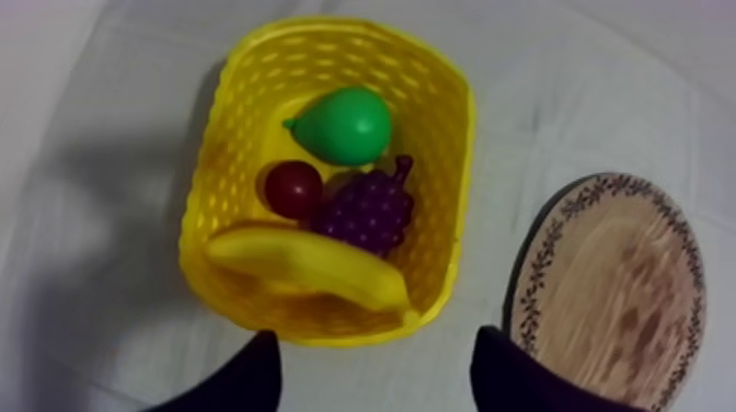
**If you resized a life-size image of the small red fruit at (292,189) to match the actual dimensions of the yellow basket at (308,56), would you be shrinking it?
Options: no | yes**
no

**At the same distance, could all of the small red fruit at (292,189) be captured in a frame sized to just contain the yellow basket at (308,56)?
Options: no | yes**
yes

